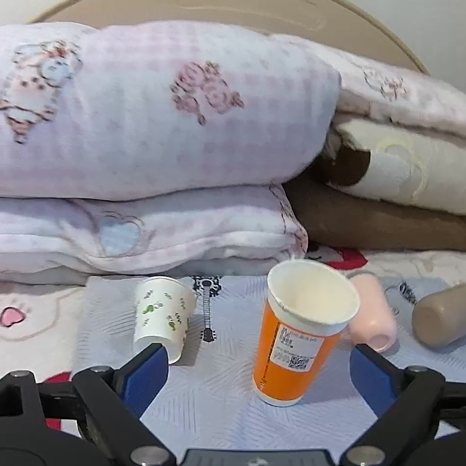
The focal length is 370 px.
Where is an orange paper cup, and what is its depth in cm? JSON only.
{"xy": [298, 351], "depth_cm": 30.9}
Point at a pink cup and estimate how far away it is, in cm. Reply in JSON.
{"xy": [372, 327], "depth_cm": 42.6}
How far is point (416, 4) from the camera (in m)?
0.87
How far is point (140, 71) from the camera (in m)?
0.37
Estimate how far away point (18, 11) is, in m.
0.69
